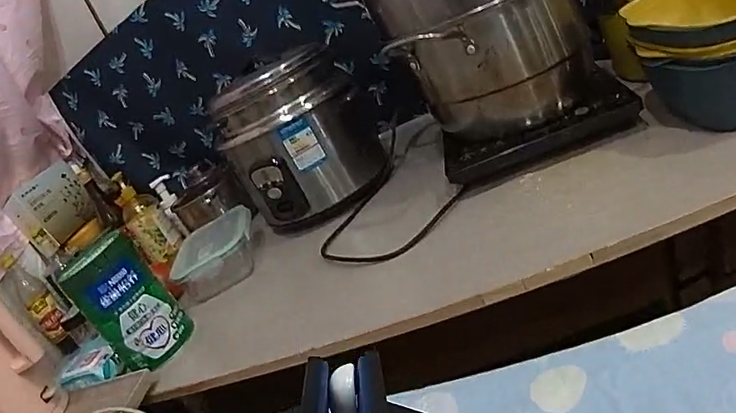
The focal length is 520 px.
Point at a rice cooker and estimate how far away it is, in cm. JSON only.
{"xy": [297, 126], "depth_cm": 75.6}
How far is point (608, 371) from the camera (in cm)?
35.1
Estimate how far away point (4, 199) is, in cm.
96.7
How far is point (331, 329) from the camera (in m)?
0.56
